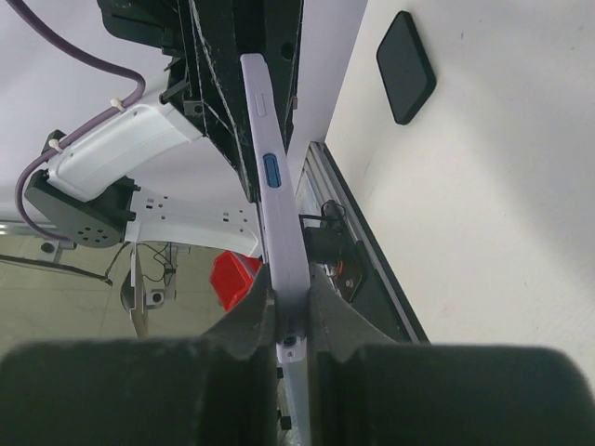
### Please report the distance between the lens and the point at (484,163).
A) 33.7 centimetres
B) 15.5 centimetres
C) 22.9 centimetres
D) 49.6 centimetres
A

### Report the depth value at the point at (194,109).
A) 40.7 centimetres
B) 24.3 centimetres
B

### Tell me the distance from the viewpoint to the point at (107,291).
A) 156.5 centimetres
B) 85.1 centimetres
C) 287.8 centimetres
C

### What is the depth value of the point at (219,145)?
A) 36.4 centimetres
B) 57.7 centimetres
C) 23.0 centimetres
C

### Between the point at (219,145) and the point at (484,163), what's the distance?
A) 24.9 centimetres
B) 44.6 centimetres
A

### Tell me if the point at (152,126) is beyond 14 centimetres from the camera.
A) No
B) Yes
B

